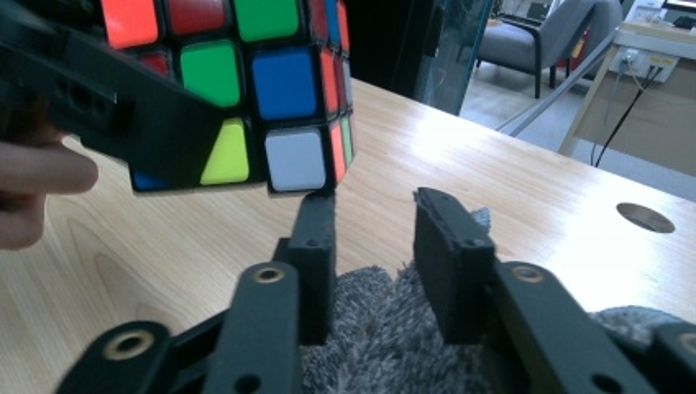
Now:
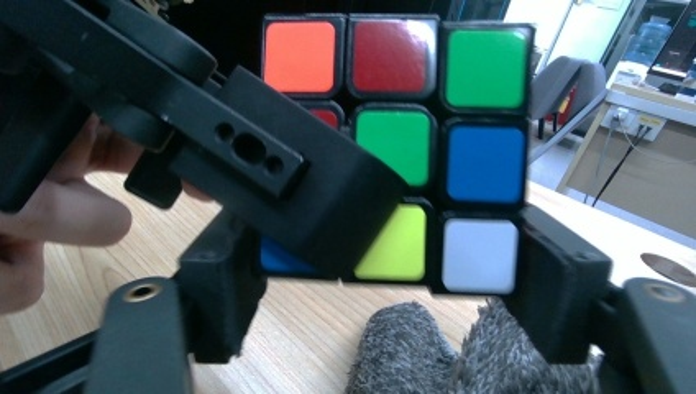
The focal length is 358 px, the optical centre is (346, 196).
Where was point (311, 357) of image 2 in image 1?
hidden
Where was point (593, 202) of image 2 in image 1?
[601, 151]
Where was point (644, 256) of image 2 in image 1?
[621, 206]
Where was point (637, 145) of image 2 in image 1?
[647, 88]
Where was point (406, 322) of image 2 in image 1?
[361, 285]
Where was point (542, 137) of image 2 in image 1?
[553, 85]
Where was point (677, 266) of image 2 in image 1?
[653, 214]
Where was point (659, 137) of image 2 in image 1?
[671, 77]
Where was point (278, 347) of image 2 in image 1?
hidden
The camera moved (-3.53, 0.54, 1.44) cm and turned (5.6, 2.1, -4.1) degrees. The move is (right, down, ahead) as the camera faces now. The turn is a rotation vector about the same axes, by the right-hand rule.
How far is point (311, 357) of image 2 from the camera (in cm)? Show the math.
In image 1: hidden, so can't triangulate
Estimated depth ≈ 19.0 cm
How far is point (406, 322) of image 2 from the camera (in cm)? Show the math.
In image 1: (361, 285)
Lens distortion: small
With the camera's turn undone = (361, 285) rotated by (-5.6, -2.1, 4.1) degrees = (340, 324)
Disparity in x = 340 - 406 = -66 px
Pixels from centre = 340 - 346 = -6 px
Depth = (focal length · move right - pixels from centre · move ahead) / disparity = (358 · (-3.53) - (-6) · 1.44) / (-66) = (-1263.74 - (-8.64)) / (-66) = -1255.1 / (-66) = 19.0 cm
